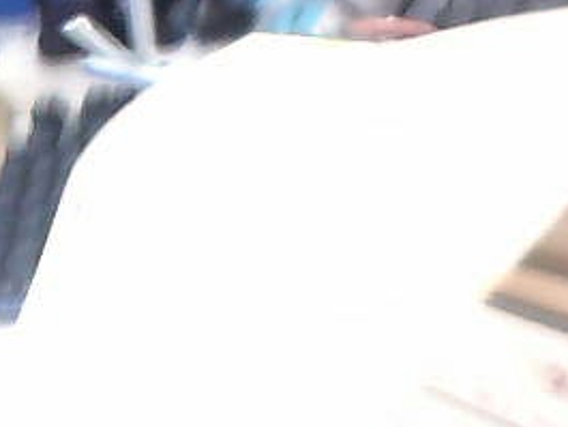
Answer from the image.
- viewer distance to the spot at pixel 101,48: 0.58 m
- farther from lens, the spot at pixel 7,39 or the spot at pixel 16,247: the spot at pixel 7,39
- the spot at pixel 16,247 to the spot at pixel 101,48 dist: 0.15 m
